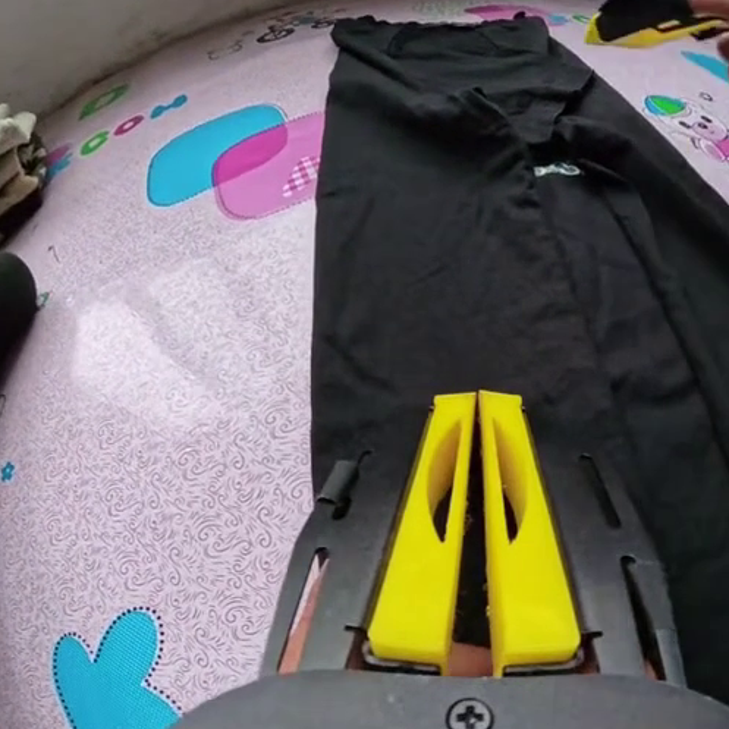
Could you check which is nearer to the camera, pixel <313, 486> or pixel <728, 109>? Pixel <313, 486>.
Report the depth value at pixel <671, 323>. 7.5 in.
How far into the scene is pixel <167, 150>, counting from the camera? 14.8 in.
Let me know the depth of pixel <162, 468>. 8.2 in.
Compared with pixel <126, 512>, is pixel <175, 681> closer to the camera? Yep.
